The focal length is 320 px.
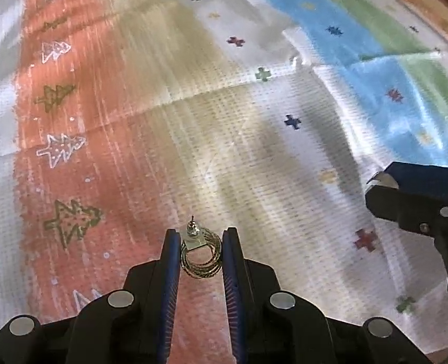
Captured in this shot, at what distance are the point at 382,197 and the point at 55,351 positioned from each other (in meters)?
0.152

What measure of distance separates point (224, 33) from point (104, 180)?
0.207m

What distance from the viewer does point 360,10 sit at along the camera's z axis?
1.331 feet

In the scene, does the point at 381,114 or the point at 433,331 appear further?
the point at 381,114

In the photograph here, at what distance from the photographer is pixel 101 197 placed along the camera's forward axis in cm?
21.9

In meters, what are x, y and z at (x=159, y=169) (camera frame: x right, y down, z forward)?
(-0.048, -0.009, 0.234)

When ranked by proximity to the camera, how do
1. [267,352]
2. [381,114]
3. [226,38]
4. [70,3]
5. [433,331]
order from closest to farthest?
[267,352], [433,331], [381,114], [226,38], [70,3]

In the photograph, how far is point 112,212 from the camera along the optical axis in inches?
8.39

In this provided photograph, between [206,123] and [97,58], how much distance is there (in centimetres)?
14.2

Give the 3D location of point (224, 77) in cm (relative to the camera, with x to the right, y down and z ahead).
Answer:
(0.1, -9.6, 28.6)

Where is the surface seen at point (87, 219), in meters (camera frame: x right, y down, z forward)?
(-0.094, 0.027, 0.208)

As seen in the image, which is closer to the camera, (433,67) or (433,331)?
(433,331)

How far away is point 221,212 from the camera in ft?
0.729

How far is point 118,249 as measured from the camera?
0.200m

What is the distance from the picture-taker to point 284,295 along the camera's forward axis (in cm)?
8.2

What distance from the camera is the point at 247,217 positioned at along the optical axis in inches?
8.71

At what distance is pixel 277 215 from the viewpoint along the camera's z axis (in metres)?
0.224

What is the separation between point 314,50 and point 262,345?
32.1 centimetres

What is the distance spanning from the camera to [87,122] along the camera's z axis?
0.824ft

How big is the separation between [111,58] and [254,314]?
29.4cm

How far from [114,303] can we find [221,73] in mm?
252

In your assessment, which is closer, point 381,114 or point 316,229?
point 316,229

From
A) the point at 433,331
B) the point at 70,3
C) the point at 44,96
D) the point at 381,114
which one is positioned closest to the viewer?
the point at 433,331
